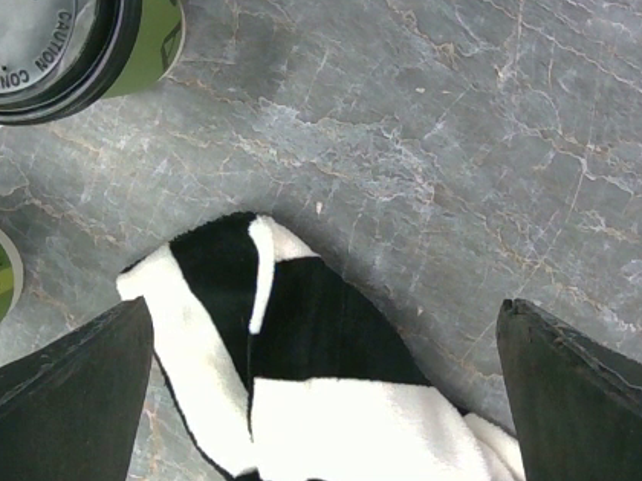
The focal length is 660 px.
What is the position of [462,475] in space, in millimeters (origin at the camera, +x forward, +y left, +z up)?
(306, -66, -109)

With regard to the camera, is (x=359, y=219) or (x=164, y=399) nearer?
(x=359, y=219)

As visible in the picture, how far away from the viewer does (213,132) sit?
327 mm

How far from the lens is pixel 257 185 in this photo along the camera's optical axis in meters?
0.330

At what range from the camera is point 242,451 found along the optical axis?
33.2 centimetres

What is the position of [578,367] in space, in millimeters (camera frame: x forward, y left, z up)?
(101, -40, -19)

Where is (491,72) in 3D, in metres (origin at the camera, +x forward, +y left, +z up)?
(0.310, -0.081, 0.079)

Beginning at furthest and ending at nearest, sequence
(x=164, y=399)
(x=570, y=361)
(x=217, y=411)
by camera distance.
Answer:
(x=164, y=399), (x=217, y=411), (x=570, y=361)

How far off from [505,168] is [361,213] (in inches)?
2.86

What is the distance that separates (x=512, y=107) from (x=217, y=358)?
19.0 cm

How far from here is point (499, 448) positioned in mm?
334

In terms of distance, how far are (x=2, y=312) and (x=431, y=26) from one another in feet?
0.828

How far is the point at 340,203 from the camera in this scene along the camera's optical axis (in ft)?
1.077

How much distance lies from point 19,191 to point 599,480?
32.2 cm

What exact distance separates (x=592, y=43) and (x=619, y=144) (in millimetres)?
49

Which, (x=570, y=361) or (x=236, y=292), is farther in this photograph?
(x=236, y=292)

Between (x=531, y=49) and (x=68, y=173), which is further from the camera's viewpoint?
(x=68, y=173)

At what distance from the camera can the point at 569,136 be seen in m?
0.313

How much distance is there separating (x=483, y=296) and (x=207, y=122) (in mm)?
163

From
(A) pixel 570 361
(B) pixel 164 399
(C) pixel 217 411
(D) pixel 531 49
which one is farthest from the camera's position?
(B) pixel 164 399

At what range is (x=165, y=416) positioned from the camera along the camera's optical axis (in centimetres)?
35.8

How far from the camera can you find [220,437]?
1.082 ft

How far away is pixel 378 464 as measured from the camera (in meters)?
0.302
